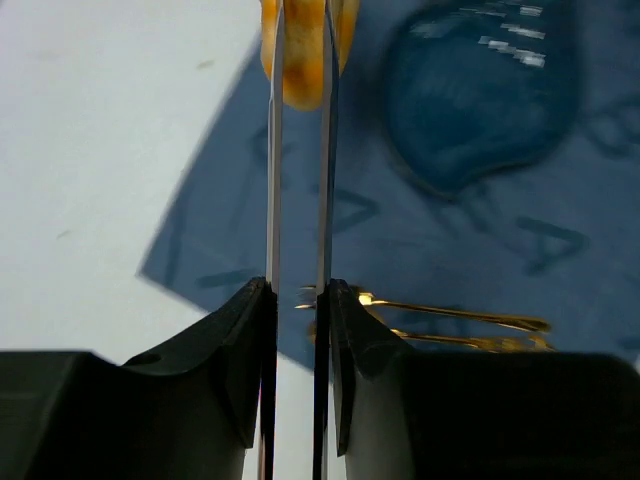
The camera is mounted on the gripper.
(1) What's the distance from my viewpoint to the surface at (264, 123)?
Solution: 35.2cm
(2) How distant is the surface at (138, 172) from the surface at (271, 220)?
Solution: 13.5cm
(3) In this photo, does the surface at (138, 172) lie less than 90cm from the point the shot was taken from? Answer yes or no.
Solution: yes
